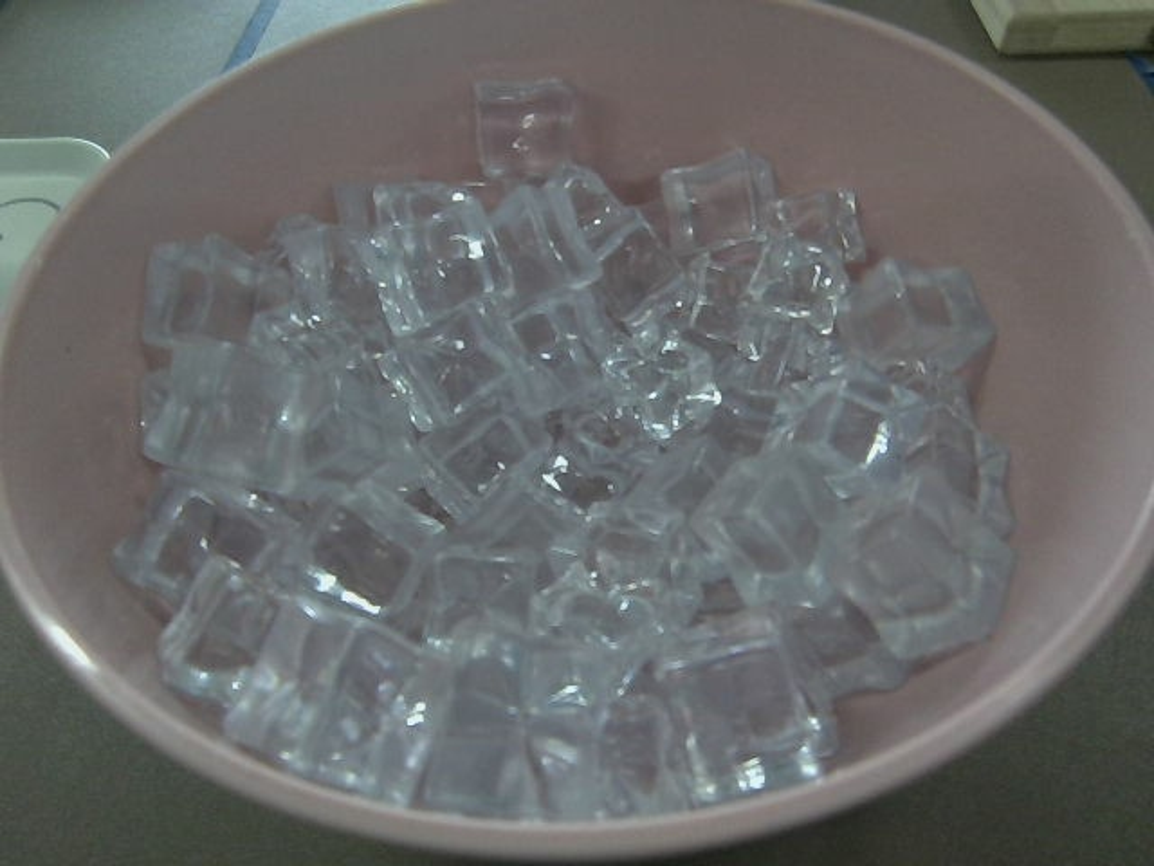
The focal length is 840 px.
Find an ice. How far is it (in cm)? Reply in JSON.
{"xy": [523, 116], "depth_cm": 21.9}
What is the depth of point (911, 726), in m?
0.13
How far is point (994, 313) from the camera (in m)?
0.18
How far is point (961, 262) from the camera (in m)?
0.18
